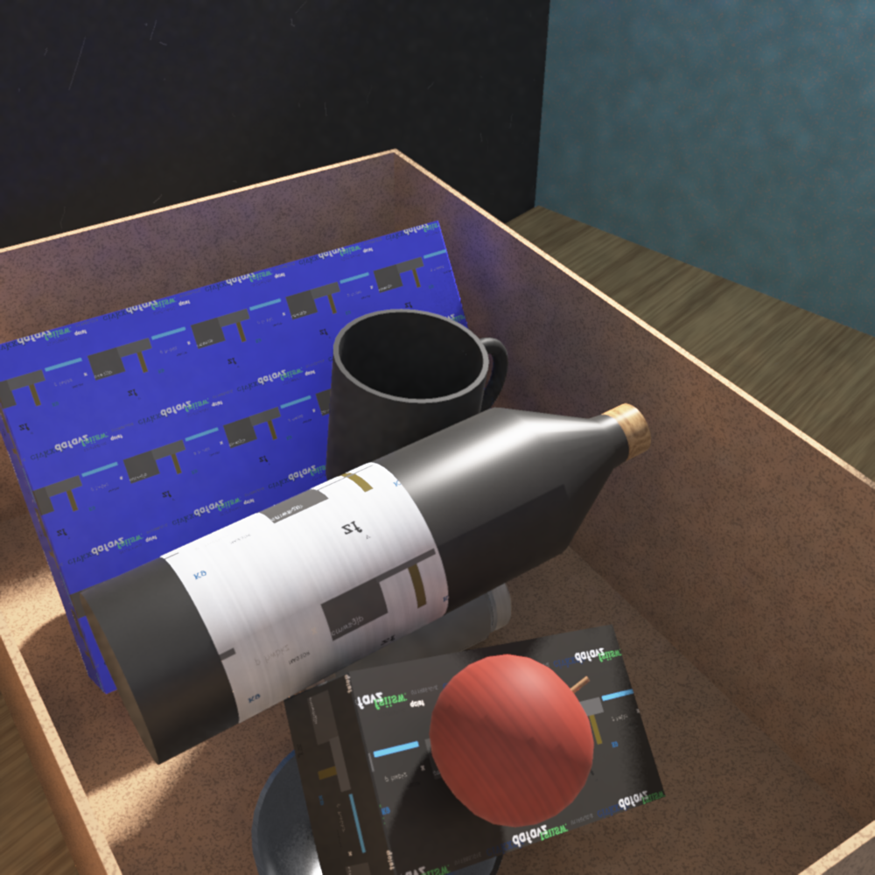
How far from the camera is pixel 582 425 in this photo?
2.004 ft

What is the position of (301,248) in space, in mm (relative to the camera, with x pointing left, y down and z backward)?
(105, -146, -867)

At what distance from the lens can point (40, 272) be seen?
2.489 feet

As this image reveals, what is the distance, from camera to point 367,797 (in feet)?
1.609

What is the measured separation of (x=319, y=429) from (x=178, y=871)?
0.275 m

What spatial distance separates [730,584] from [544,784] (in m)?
0.268

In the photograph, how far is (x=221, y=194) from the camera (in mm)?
805

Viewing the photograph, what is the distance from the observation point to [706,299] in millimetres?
1123

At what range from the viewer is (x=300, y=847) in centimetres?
62.7

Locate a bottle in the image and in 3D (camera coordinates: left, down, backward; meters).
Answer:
(347, 568), at (0.042, 0.061, -0.525)

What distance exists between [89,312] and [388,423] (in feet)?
0.949

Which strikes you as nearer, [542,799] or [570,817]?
[542,799]

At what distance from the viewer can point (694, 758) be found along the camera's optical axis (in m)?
0.693

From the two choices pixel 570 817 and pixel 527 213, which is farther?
pixel 527 213

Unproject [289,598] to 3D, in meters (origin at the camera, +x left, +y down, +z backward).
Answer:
(0.068, 0.073, -0.513)

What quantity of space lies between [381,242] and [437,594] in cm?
28.5

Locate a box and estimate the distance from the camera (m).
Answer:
[401, 784], 0.495 m

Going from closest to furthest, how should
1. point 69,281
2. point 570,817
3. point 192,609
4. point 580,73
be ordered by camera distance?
point 192,609
point 570,817
point 69,281
point 580,73

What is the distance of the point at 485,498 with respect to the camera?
1.825 ft
